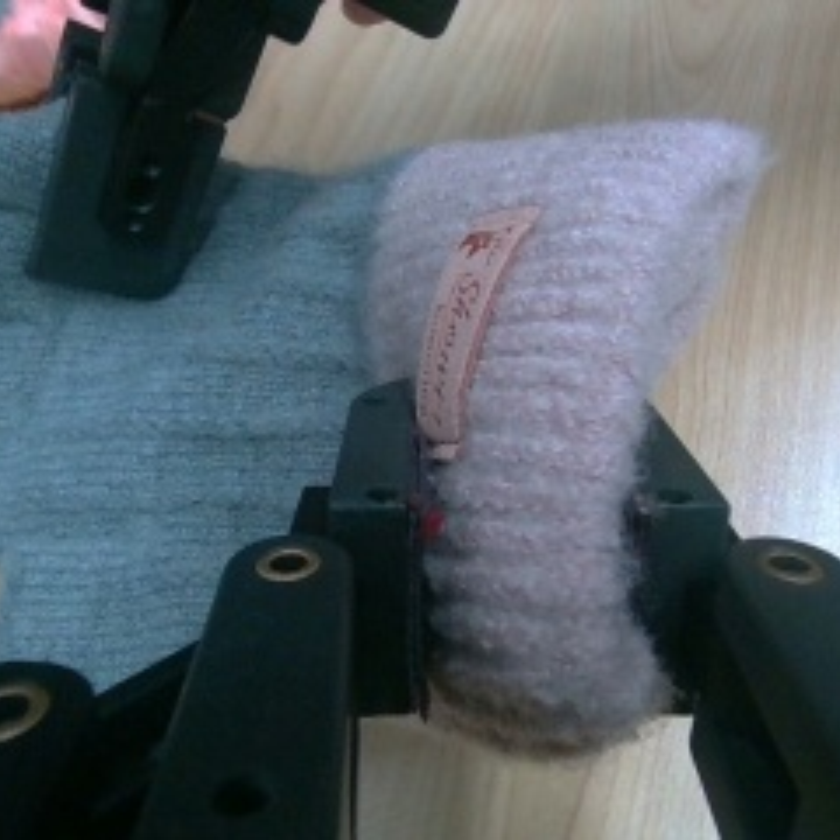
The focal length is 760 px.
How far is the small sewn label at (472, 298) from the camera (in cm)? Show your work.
Actual size: about 3.1 cm
Edges: (426, 438), (501, 212)
Size in pixels = sqrt((501 - 426)^2 + (438 - 212)^2) = 238 px
Depth = focal length * actual size / size in pixels = 760 * 3.1 / 238 = 9.9 cm
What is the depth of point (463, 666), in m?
0.086
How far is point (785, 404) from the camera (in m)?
0.175
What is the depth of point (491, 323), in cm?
9.3
